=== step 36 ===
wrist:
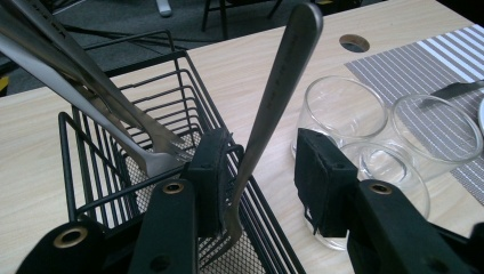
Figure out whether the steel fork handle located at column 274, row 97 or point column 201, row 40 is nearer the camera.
The steel fork handle located at column 274, row 97
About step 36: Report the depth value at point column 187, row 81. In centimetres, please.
34.6 cm
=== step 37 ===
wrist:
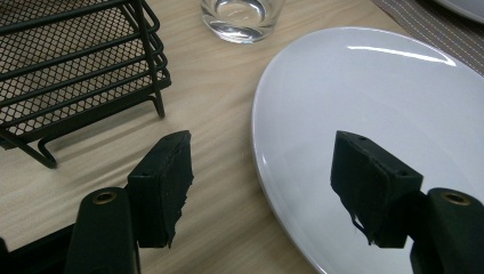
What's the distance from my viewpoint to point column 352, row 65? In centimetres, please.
19.2 cm
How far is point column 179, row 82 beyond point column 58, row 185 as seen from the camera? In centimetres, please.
4.3 cm
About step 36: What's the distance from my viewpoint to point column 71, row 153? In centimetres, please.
27.7 cm
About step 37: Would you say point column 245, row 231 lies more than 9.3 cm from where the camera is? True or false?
True
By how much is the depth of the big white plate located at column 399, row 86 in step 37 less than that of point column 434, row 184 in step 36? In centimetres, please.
7.9 cm
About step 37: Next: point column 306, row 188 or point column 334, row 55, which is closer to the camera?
Point column 306, row 188
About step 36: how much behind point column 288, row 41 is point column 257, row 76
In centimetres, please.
28.0 cm
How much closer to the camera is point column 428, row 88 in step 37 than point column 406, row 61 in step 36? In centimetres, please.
19.5 cm
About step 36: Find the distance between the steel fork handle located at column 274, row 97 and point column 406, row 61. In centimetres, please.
41.6 cm
